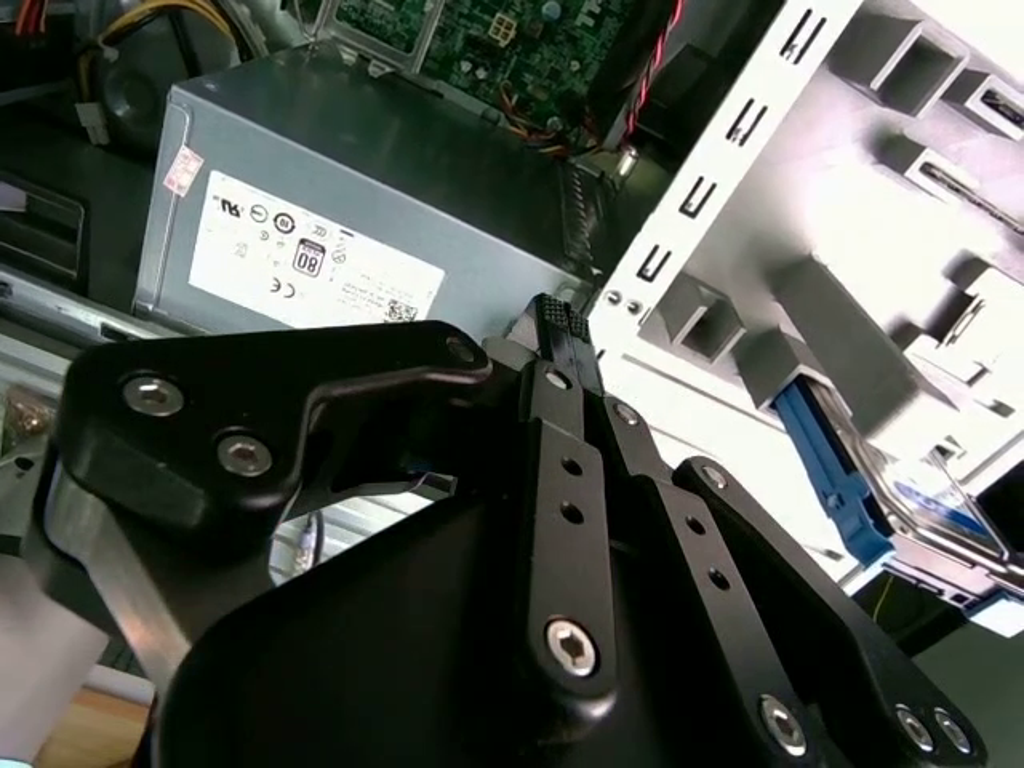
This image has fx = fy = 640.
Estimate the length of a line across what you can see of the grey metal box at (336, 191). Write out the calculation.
Physical size ≈ 15.2 cm
Endpoints: (154, 188), (564, 195)
Size in the image = √((564 − 154)² + (195 − 188)²) = 410 px
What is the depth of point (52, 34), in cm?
28.6
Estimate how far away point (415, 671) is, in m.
0.063
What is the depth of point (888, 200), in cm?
33.6
